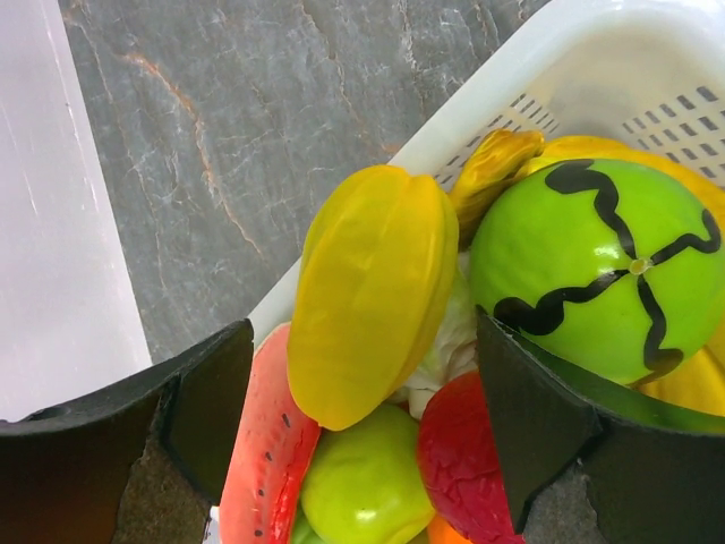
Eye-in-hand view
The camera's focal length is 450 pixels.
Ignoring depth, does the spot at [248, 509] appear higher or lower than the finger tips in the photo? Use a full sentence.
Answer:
The spot at [248, 509] is lower in the photo.
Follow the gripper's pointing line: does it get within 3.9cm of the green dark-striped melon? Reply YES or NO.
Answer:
NO
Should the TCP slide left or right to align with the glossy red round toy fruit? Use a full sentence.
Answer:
With respect to the fingers, the glossy red round toy fruit is located on the right.
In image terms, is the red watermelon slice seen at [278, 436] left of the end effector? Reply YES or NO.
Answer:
YES
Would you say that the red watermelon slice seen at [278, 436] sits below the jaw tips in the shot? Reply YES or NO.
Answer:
YES.
